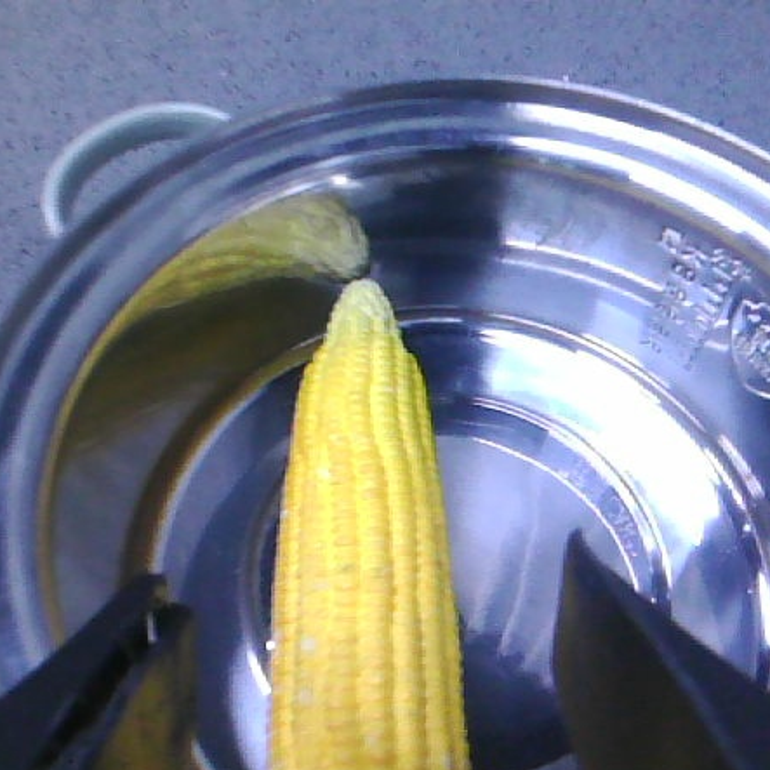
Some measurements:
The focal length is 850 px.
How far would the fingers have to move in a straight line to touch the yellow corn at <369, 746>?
8.8 cm

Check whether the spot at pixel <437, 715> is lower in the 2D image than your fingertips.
yes

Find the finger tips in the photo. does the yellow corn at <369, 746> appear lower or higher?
lower

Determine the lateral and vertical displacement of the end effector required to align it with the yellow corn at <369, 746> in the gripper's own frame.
right by 0.1 cm and down by 6.9 cm

